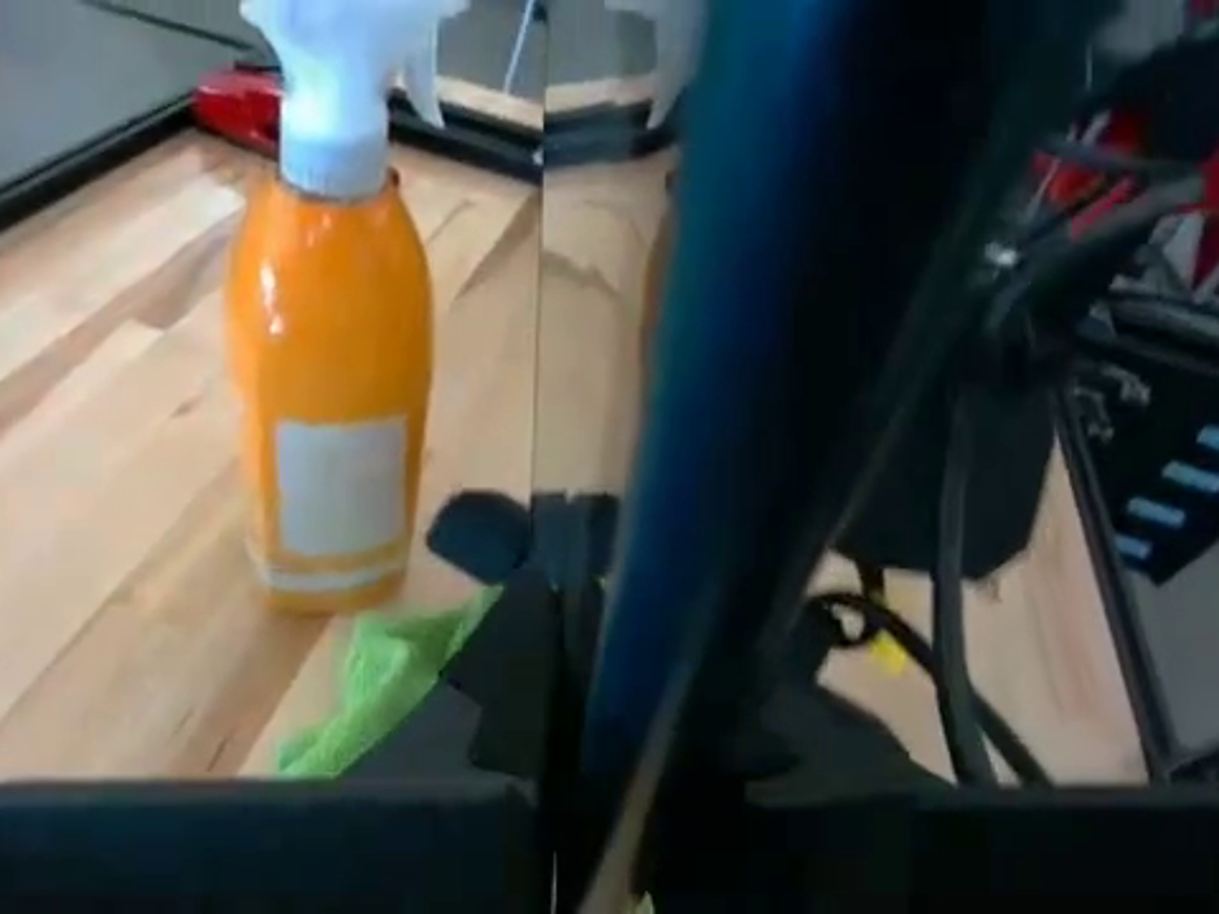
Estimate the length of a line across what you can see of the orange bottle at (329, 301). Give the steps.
Real span ≈ 7.5 cm
Opposite edges: (226, 294), (429, 309)
Span in pixels = √((429 − 226)² + (309 − 294)²) = 204 px
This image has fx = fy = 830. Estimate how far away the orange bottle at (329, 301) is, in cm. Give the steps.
Distance from the camera = focal length × real span / span in pixels = 830 × 7.5 / 204 = 30.5 cm
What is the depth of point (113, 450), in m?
0.458
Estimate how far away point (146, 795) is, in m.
0.035
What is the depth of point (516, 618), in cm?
8.9
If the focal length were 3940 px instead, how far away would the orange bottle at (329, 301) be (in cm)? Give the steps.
Distance from the camera = focal length × real span / span in pixels = 3940 × 7.5 / 204 = 144.9 cm
